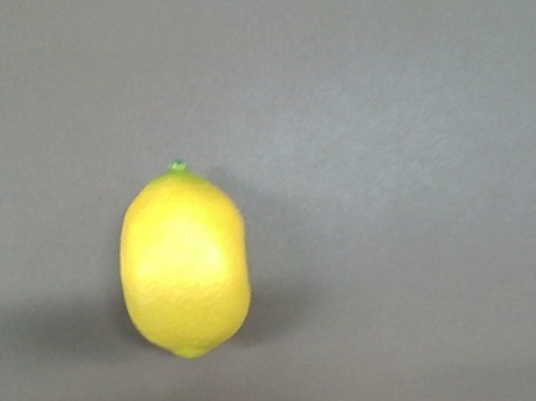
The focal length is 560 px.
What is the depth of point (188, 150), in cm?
28.9
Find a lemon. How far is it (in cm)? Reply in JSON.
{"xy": [184, 232], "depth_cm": 23.5}
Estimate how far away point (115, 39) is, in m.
0.282
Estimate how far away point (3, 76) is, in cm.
28.1
